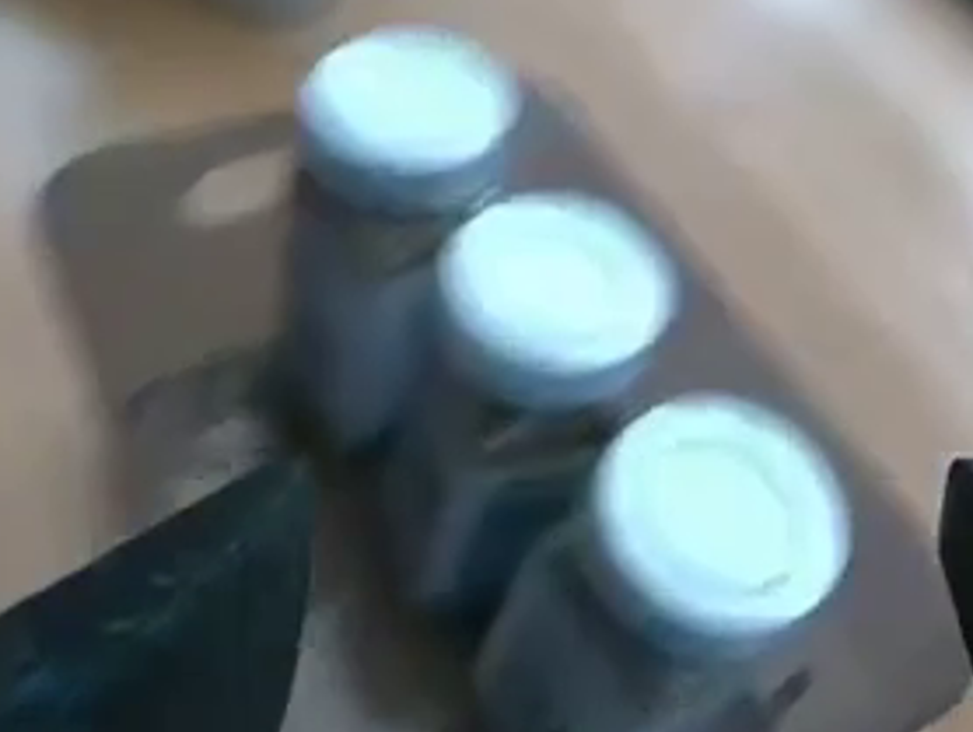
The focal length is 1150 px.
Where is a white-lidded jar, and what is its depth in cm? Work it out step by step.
Position in the image: (673, 583)
Endpoints: (563, 529), (744, 689)
Size in the image = sqrt((744 - 563)^2 + (689 - 529)^2) = 242 px
Actual size: about 4.3 cm
Depth = focal length * actual size / size in the image = 1150 * 4.3 / 242 = 20.4 cm
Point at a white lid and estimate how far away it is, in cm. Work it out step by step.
Position in the image: (558, 292)
Endpoints: (442, 301), (673, 301)
Size in the image = 673 - 442 = 231 px
Actual size: about 4.6 cm
Depth = focal length * actual size / size in the image = 1150 * 4.6 / 231 = 22.9 cm
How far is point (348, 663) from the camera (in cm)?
28.2
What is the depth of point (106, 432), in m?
0.310
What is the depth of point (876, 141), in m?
0.470
